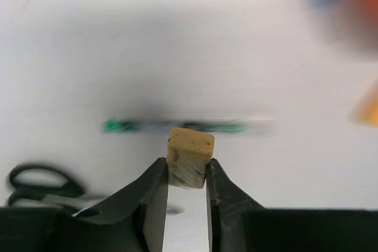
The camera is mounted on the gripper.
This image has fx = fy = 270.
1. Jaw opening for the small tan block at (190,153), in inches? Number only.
0.8
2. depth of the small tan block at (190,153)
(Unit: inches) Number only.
5.0
